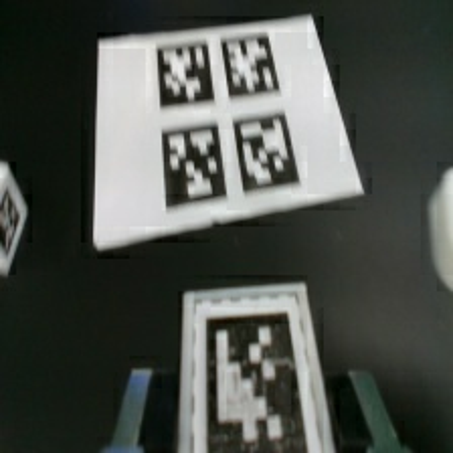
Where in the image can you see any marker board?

(219,126)

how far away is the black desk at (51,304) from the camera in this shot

8.4 in

